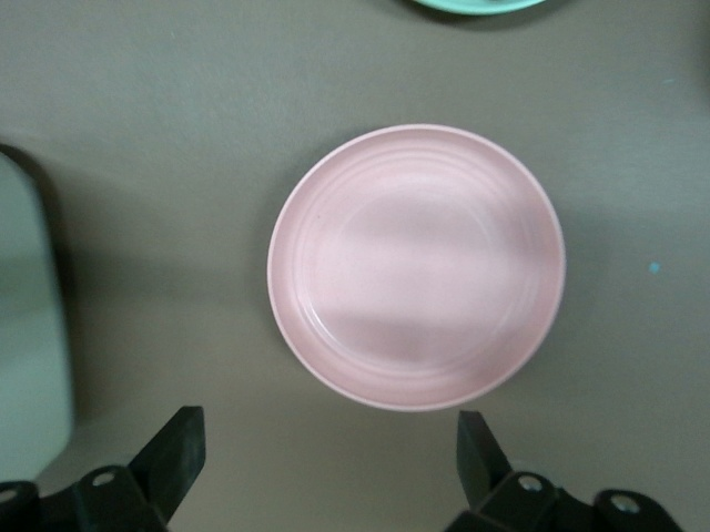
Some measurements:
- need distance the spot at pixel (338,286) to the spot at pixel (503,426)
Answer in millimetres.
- around 175mm
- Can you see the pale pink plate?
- yes
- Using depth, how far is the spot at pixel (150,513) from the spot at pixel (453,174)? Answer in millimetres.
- around 257mm
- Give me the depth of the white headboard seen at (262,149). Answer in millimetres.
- not in frame
